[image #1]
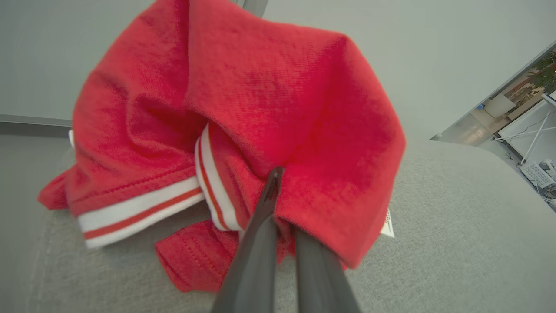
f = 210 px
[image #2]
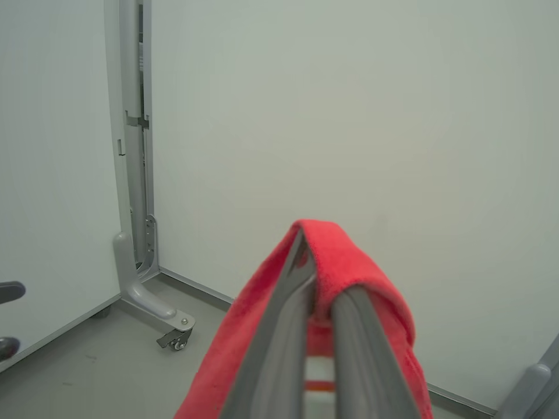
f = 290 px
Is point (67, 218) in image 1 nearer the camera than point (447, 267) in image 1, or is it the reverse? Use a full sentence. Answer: Between point (67, 218) in image 1 and point (447, 267) in image 1, the lens is nearest to point (67, 218) in image 1.
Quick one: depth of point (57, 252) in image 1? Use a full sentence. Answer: Point (57, 252) in image 1 is at a depth of 12.1cm.
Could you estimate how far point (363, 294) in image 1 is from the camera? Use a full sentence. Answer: The estimated depth of point (363, 294) in image 1 from the camera is 14.5cm.
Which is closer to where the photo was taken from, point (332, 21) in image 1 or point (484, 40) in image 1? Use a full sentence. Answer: Between point (332, 21) in image 1 and point (484, 40) in image 1, the one closer to the camera is point (332, 21) in image 1.
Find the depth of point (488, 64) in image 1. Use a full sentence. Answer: The camera depth at point (488, 64) in image 1 is 63.8cm.
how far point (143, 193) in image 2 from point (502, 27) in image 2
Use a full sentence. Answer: The real-world distance between point (143, 193) in image 2 and point (502, 27) in image 2 is approximately 83.1cm.
